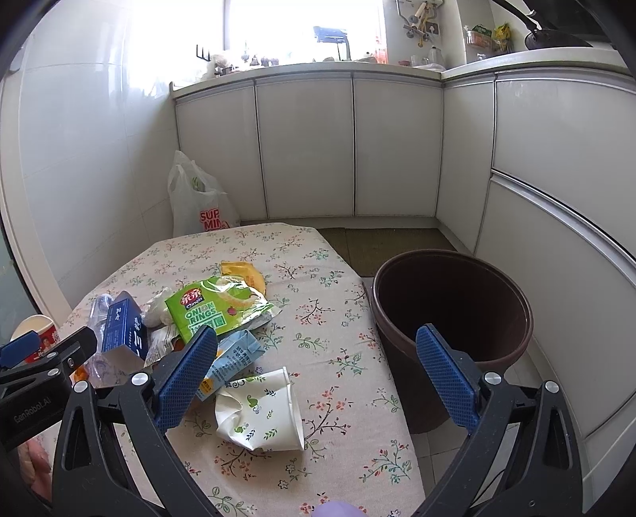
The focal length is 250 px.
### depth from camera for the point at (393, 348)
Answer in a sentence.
I'd estimate 281 mm.

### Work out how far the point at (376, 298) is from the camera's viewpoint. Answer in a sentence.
That's 320 mm.

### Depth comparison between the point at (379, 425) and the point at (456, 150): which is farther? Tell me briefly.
The point at (456, 150), I'd say.

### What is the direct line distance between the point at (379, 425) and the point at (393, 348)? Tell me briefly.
103 mm or so.

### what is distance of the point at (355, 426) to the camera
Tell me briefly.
200 mm.

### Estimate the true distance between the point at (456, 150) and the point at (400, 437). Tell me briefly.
About 998 mm apart.

